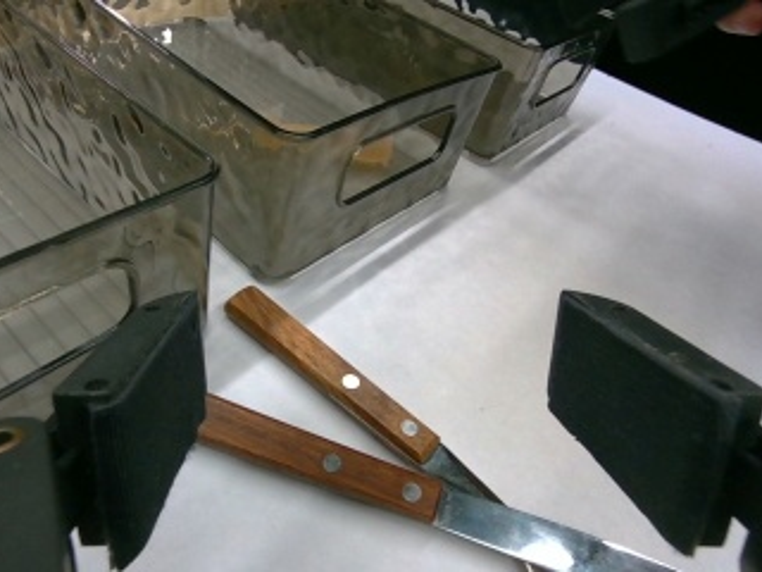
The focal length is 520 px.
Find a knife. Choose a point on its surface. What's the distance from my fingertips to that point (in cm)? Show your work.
Where the fingertips would meet: at (379, 320), depth ~ 11.4 cm
Knife: at (239, 432), depth ~ 16.9 cm
Forward = object depth - fingertip depth = 16.9 - 11.4 = 5.5 cm
Right of the fingertips ~ -4.1 cm
Down from the fingertips ~ 4.0 cm
Distance = sqrt(forward**2 + right**2 + down**2) = sqrt(5.5**2 + (-4.1)**2 + 4.0**2) = 7.9 cm
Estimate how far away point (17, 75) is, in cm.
22.9
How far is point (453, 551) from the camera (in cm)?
16.7
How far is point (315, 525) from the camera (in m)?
0.164
